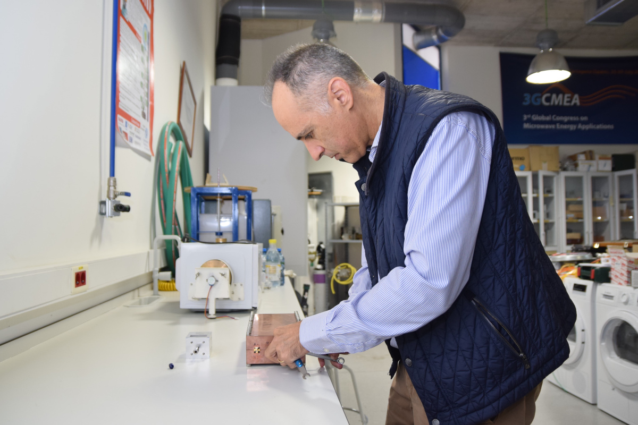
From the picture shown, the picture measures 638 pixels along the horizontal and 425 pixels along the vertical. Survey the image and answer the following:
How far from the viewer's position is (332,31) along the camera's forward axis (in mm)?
4562

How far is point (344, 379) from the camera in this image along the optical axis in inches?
117

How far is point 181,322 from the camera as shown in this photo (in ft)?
4.73

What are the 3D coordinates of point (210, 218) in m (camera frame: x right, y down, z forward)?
(-0.61, 0.03, 2.30)

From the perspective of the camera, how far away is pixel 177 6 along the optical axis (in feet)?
9.22

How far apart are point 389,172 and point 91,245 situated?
3.83 ft

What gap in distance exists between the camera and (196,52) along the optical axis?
3467mm

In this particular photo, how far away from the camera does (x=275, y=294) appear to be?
207cm

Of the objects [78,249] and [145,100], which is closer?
[78,249]

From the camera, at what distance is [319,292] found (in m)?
4.89

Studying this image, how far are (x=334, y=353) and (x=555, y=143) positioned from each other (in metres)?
6.80

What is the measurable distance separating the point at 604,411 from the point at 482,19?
4.92 m

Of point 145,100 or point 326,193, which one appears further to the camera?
point 326,193

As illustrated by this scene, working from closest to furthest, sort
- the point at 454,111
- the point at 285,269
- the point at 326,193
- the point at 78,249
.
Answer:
the point at 454,111 < the point at 78,249 < the point at 285,269 < the point at 326,193

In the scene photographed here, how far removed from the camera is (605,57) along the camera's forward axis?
645cm

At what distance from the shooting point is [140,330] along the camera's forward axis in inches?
52.2

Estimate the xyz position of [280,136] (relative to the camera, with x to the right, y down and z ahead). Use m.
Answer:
(-0.35, -0.70, 3.76)

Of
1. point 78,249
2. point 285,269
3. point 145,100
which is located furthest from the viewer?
point 285,269

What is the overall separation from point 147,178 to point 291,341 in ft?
5.06

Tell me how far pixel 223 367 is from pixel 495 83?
6.56 m

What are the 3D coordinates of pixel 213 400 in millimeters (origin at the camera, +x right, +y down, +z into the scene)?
(-209, 375, 807)

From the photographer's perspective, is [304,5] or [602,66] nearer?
[304,5]

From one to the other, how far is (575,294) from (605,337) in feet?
1.13
